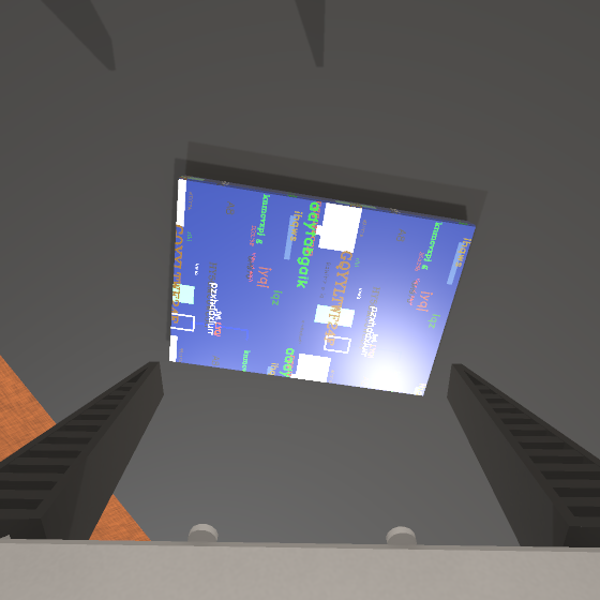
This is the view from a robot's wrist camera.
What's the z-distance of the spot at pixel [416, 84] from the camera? 24.2 cm
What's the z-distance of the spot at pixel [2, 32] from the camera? 23.3 cm
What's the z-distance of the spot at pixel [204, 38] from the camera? 23.4 cm
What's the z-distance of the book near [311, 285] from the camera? 27.1 cm
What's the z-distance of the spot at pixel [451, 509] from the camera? 35.9 cm
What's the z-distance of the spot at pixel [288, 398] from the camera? 31.9 cm
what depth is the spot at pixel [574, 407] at 32.2 cm
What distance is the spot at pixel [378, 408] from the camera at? 32.3 cm
